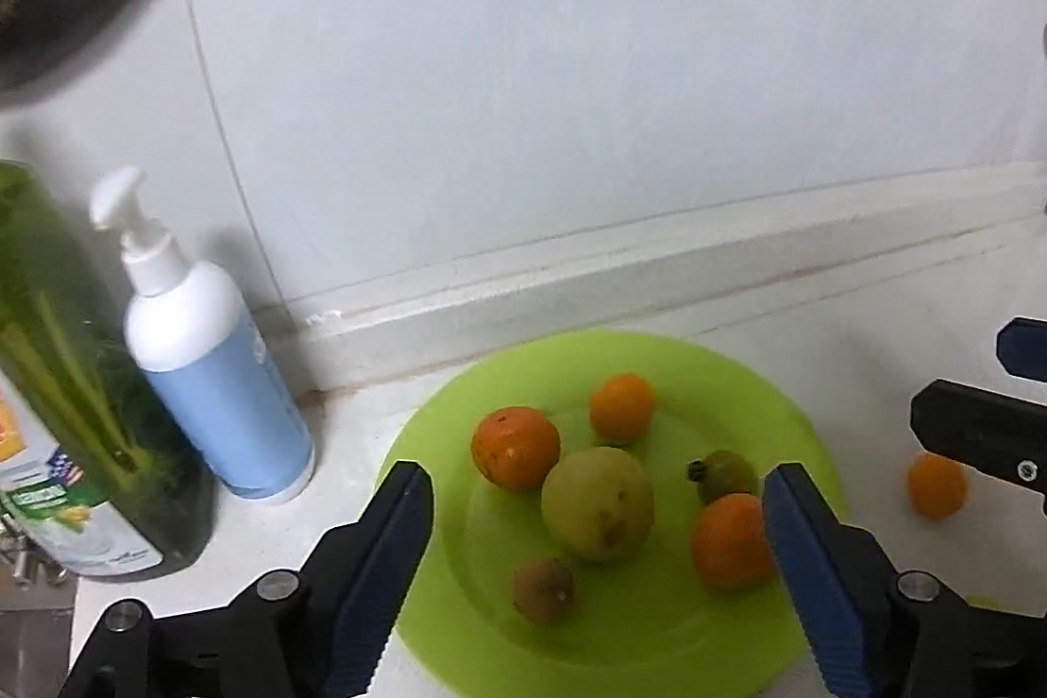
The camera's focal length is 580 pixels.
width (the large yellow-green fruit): 45 millimeters
